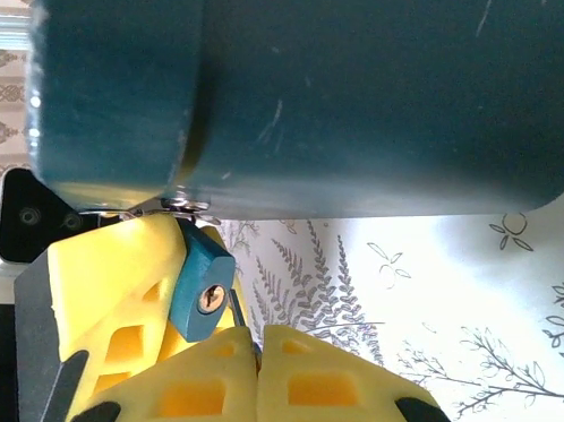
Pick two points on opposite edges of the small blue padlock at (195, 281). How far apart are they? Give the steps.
Actual size ≈ 1.4 cm
Edges: (177, 279), (231, 285)
Size in the image = √((231 − 177)² + (285 − 279)²) = 54 px
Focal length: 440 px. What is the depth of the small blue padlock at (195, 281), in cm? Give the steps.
Depth = focal length × actual size ÷ size in the image = 440 × 1.4 ÷ 54 = 11.4 cm
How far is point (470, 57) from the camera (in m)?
0.07
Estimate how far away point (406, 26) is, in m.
0.07
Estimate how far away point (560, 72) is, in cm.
7.8
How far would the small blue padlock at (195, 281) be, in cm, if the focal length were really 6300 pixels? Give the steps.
Depth = focal length × actual size ÷ size in the image = 6300 × 1.4 ÷ 54 = 163.3 cm
